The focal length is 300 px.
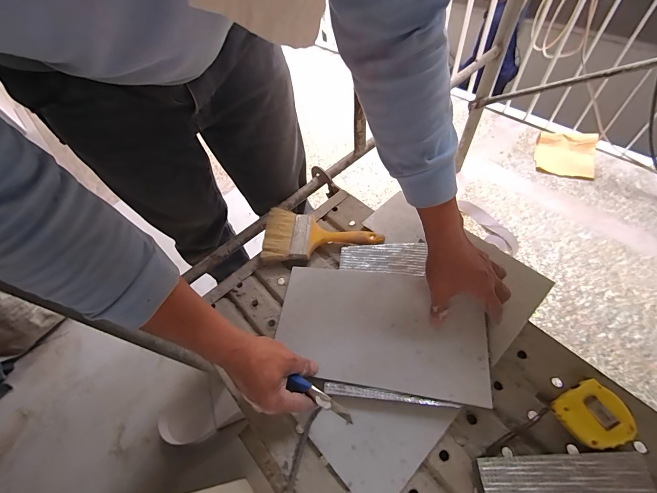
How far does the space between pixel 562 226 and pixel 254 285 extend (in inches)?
44.53

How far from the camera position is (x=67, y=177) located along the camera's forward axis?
260 mm

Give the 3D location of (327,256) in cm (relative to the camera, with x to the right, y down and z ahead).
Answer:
(-0.2, 1.8, 56.8)

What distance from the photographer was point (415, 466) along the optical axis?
382 millimetres

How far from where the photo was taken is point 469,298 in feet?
1.472

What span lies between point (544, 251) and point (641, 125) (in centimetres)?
53.9

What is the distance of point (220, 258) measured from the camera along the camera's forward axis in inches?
23.56

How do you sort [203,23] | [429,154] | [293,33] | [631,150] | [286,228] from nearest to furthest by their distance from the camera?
[293,33]
[203,23]
[429,154]
[286,228]
[631,150]

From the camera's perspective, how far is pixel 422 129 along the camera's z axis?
317 mm

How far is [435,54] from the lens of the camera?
283 mm

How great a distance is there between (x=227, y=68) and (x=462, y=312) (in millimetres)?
484

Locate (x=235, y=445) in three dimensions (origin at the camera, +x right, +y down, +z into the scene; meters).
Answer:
(-0.252, 0.541, 0.825)

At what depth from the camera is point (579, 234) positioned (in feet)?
3.529

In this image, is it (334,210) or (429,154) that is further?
(334,210)

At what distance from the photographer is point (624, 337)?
2.966ft

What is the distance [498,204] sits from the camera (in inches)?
47.91

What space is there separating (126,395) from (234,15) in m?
1.099

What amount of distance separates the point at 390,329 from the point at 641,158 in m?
1.385

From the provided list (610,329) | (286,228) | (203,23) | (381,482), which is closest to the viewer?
(203,23)

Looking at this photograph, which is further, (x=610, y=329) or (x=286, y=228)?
(x=610, y=329)

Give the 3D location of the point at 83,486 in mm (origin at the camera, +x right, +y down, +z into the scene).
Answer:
(-644, 632, 798)

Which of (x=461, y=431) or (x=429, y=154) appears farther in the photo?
(x=461, y=431)

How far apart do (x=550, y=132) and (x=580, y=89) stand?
0.632 feet
